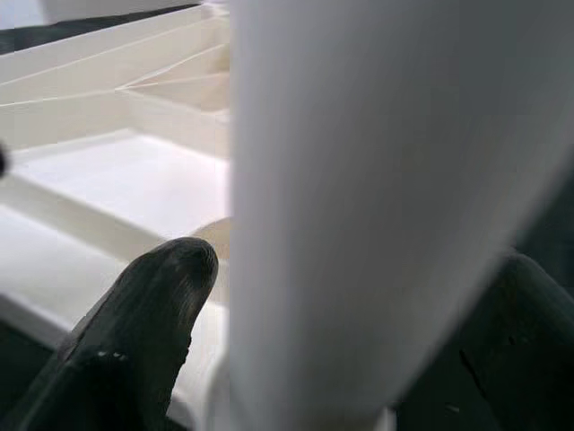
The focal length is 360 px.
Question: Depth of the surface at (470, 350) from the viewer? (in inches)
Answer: 3.0

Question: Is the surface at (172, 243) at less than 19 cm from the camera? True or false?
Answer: true

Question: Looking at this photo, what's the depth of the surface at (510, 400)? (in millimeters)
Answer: 70

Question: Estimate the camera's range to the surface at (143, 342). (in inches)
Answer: 2.5

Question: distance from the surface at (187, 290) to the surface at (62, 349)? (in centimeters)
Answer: 2.4

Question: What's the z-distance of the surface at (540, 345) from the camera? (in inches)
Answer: 2.5

